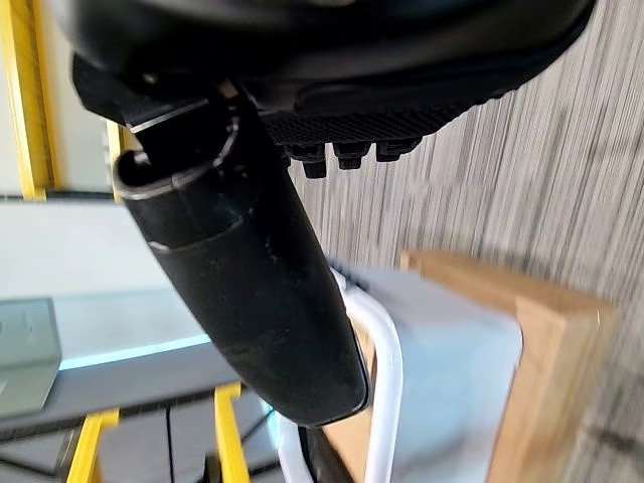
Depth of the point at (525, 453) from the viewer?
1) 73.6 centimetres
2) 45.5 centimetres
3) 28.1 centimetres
2)
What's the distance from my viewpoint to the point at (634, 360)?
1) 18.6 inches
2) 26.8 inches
1)
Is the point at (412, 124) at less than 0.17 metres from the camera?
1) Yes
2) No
1)
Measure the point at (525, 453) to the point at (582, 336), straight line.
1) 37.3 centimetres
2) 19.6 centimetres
2)
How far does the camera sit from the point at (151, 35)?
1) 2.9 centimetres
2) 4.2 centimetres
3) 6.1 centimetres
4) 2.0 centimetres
2)
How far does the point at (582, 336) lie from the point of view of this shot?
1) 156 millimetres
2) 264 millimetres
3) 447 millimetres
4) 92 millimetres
3)
